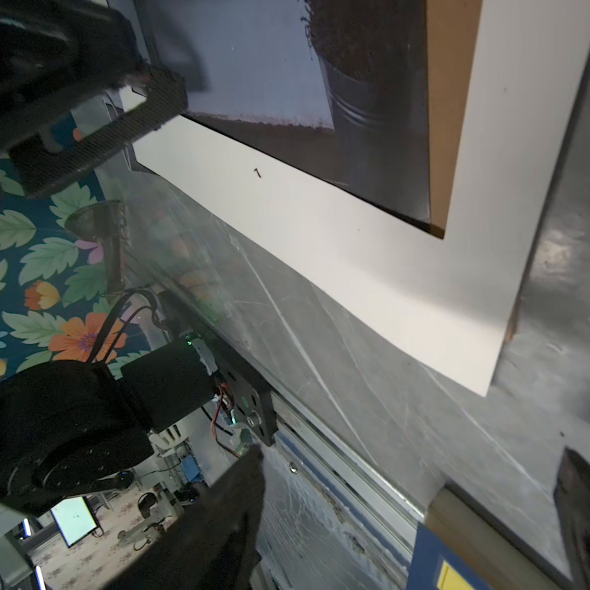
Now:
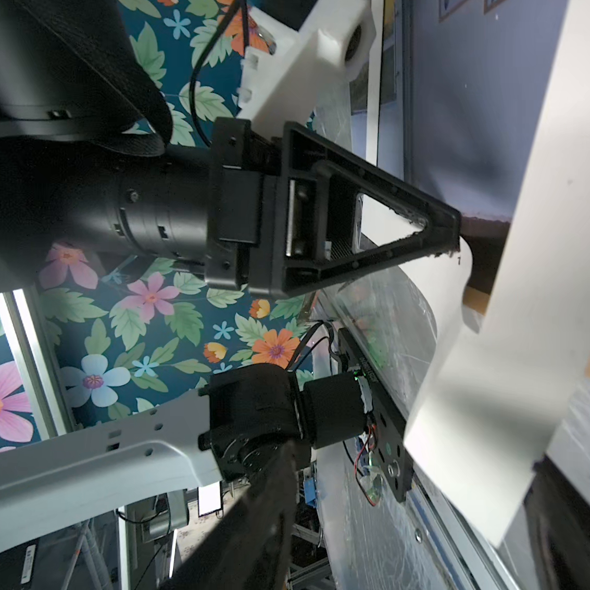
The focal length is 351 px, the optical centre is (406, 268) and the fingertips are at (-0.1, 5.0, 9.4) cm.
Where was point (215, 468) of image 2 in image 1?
[1, 511]
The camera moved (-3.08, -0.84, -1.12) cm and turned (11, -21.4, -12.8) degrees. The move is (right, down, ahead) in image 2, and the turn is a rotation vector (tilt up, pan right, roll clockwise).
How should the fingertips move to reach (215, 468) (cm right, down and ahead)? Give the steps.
In image 1: (1, 511)
Lens distortion: small, but non-square pixels can throw off triangulation
Depth by eye ≈ 28.1 cm
Right of the camera ≈ -15.4 cm
Down from the camera ≈ 15.1 cm
From the fingertips = (right, down, depth) - fingertips = (-15.4, 15.1, 28.1) - (-0.1, 5.0, 9.4) = (-15.3, 10.1, 18.7) cm
Would closing now pinch that exact spot? no
